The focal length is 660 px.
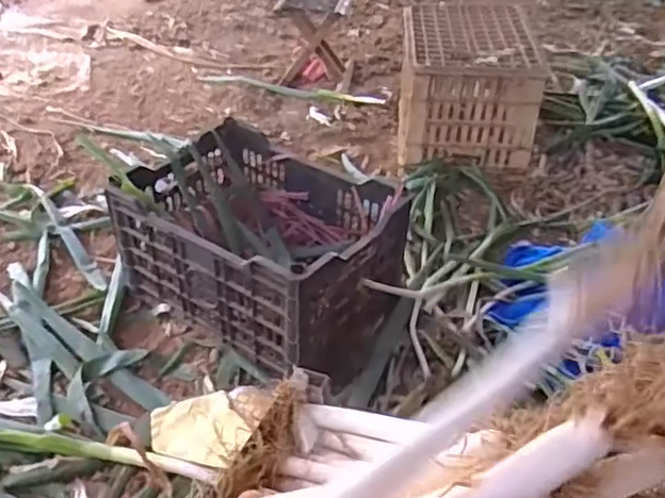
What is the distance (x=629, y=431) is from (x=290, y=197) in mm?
1054

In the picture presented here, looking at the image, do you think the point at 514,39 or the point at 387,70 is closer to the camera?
the point at 514,39

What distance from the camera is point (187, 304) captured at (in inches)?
47.73

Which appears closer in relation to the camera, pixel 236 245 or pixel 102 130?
pixel 236 245

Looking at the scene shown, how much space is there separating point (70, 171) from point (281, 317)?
0.892m

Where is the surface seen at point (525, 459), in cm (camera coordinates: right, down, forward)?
(9.2, 10.1, 31.3)

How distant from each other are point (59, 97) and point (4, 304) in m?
0.993

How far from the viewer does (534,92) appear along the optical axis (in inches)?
60.82

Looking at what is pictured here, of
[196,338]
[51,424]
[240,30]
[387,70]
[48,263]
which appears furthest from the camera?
[240,30]

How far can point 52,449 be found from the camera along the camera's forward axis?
1.004 m

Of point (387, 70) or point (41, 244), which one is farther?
point (387, 70)

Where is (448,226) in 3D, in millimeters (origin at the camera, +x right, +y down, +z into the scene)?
(266, -53, 1511)

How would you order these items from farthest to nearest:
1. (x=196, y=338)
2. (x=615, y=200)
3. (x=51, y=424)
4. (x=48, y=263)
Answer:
1. (x=615, y=200)
2. (x=48, y=263)
3. (x=196, y=338)
4. (x=51, y=424)

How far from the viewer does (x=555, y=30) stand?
253.6 centimetres

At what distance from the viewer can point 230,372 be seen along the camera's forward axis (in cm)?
112.9

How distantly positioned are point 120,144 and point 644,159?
4.606 feet

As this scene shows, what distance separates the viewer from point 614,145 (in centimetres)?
179.4

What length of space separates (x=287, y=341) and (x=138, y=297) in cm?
40.2

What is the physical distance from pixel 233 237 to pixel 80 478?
51.6 cm

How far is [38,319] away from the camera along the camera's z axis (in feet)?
4.019

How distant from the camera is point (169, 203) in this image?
1310 millimetres

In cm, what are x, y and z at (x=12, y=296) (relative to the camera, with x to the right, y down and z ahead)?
(-62.1, 9.2, 127.1)

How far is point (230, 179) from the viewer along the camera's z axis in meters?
1.355
